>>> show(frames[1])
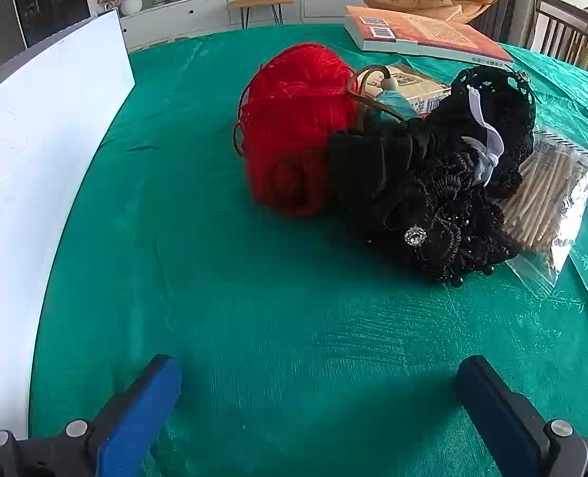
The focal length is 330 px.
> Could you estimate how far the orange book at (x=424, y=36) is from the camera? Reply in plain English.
The scene depth at the orange book at (x=424, y=36) is 323 mm.
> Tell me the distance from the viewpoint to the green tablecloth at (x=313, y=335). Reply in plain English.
From the viewpoint of this photo, the green tablecloth at (x=313, y=335) is 120 mm away.
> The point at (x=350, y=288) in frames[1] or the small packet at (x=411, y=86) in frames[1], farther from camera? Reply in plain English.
Between the point at (x=350, y=288) in frames[1] and the small packet at (x=411, y=86) in frames[1], the greater distance from the camera belongs to the small packet at (x=411, y=86) in frames[1].
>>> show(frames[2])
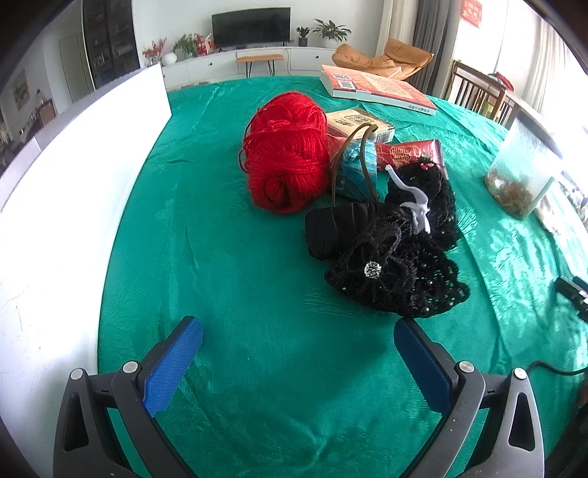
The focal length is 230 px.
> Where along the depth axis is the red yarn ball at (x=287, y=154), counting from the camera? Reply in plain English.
The picture puts the red yarn ball at (x=287, y=154) at a depth of 125 mm.
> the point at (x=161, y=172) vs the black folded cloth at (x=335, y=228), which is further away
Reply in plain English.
Looking at the point at (x=161, y=172) and the black folded cloth at (x=335, y=228), the one further back is the point at (x=161, y=172).
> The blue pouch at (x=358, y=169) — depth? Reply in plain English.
The picture puts the blue pouch at (x=358, y=169) at a depth of 132 mm.
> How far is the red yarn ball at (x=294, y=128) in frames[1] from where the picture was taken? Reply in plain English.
The distance from the camera to the red yarn ball at (x=294, y=128) in frames[1] is 130 mm.
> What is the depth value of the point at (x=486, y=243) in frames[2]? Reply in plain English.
The point at (x=486, y=243) in frames[2] appears at a camera distance of 153 mm.
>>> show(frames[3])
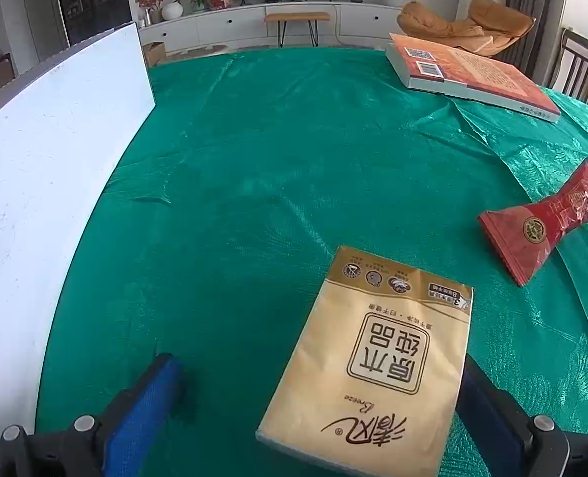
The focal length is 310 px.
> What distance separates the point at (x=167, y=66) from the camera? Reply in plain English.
Measured from the camera, the point at (x=167, y=66) is 395 mm away.
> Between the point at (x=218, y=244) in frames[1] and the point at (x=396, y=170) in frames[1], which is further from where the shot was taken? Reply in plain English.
Of the two, the point at (x=396, y=170) in frames[1] and the point at (x=218, y=244) in frames[1], the farther is the point at (x=218, y=244) in frames[1].
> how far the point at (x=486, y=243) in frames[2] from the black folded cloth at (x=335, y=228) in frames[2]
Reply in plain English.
The 3D distance between the point at (x=486, y=243) in frames[2] and the black folded cloth at (x=335, y=228) in frames[2] comes to 154 mm.
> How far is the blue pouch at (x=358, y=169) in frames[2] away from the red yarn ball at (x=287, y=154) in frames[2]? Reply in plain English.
A straight line from the blue pouch at (x=358, y=169) in frames[2] to the red yarn ball at (x=287, y=154) in frames[2] would be 45 mm long.
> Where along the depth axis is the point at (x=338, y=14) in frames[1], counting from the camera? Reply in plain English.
The point at (x=338, y=14) in frames[1] has a depth from the camera of 2161 mm.
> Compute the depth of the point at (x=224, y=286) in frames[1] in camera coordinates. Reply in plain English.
The camera is separated from the point at (x=224, y=286) in frames[1] by 136 mm.
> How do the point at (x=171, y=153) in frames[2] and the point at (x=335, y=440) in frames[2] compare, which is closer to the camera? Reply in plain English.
Between the point at (x=171, y=153) in frames[2] and the point at (x=335, y=440) in frames[2], the one that comes first in depth is the point at (x=335, y=440) in frames[2].
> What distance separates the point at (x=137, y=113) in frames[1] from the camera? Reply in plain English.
Relative to the camera, the point at (x=137, y=113) in frames[1] sits at a depth of 261 mm.
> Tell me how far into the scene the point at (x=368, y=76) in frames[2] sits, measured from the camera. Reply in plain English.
The distance between the lens and the point at (x=368, y=76) in frames[2] is 346 mm.
